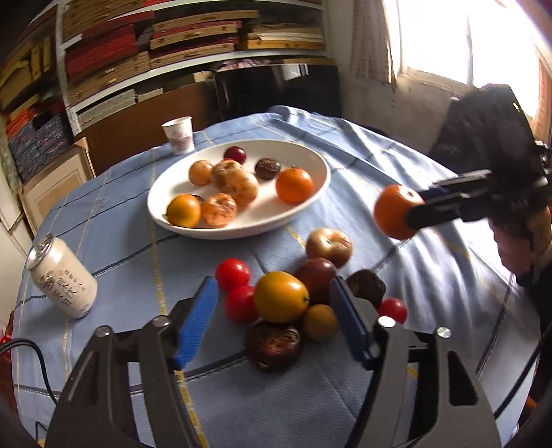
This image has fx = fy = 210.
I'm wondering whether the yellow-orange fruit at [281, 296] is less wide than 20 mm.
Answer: no
